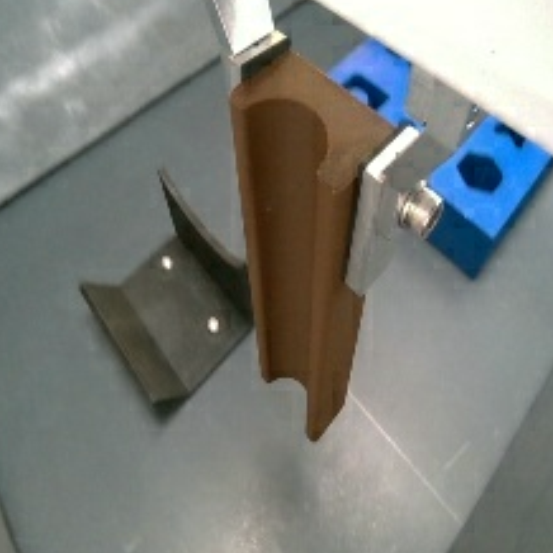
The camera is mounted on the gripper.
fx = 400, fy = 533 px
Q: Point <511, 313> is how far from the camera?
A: 36.6cm
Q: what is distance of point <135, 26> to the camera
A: 51.5cm
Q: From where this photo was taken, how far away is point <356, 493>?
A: 30.2cm
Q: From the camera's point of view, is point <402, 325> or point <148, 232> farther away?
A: point <148, 232>
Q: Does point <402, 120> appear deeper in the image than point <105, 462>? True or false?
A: true
